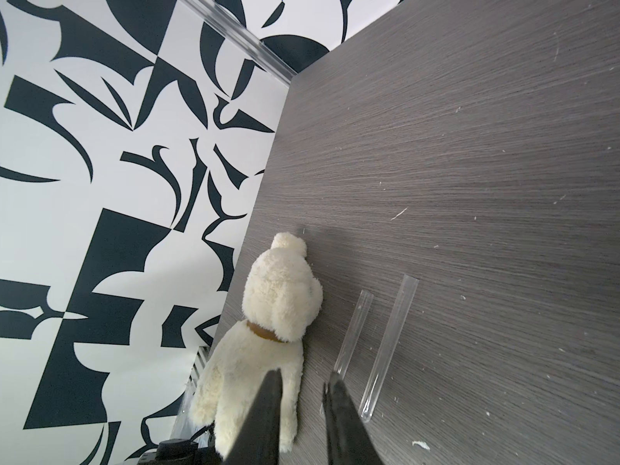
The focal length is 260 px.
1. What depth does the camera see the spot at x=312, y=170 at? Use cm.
49.6 centimeters
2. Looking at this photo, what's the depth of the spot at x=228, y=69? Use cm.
64.7 centimeters
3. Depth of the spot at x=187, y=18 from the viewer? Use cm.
58.5 centimeters
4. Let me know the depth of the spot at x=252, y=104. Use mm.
691 millimeters
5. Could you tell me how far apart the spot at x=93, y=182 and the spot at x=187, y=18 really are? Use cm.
39.3 centimeters
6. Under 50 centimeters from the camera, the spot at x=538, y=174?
yes
